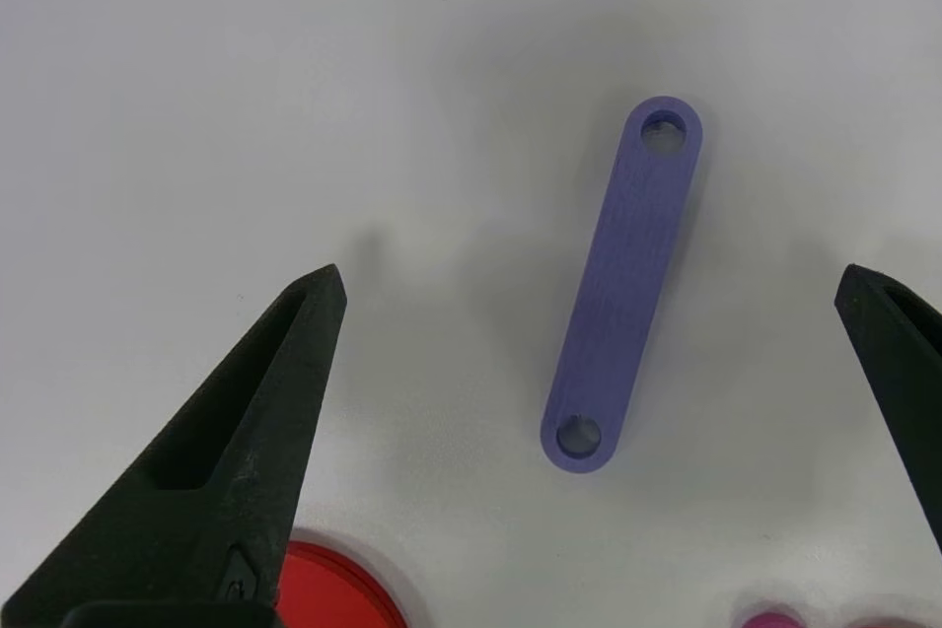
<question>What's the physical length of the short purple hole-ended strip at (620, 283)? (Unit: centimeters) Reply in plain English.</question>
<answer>The true length of the short purple hole-ended strip at (620, 283), not its pixel size, is 8.8 centimetres.</answer>
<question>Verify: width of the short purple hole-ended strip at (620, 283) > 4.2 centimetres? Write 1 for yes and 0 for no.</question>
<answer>0</answer>
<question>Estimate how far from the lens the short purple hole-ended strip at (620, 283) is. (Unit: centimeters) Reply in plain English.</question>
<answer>The short purple hole-ended strip at (620, 283) sits 14.4 centimetres from the camera.</answer>
